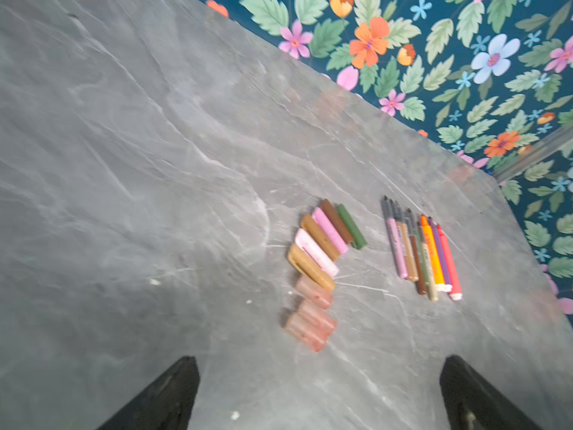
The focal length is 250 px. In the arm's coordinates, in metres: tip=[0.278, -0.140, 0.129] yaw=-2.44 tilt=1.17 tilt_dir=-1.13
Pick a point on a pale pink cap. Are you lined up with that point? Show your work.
Pale pink cap: at (307, 288)
Going straight down, the gripper lands at: (229, 399)
Error right in the image ~ 0.051 m
Error up in the image ~ 0.082 m
Image right, in the arm's axes = (cos(yaw), sin(yaw)) = (cos(-2.44), sin(-2.44)) = (-0.764, -0.645)
Image up, in the arm's axes = (-sin(yaw), cos(yaw)) = (0.645, -0.764)
Move = error right * image right + error up * image up = 0.051 * (-0.764, -0.645) + 0.082 * (0.645, -0.764) = (0.014, -0.096) m
Goal = tip + move = (0.278, -0.140) + (0.014, -0.096) = (0.292, -0.236) m
Distance to move = sqrt(0.014**2 + (-0.096)**2) = 0.097 m
Lined up (within 0.02 m)? 0.097 >= 0.02, so no
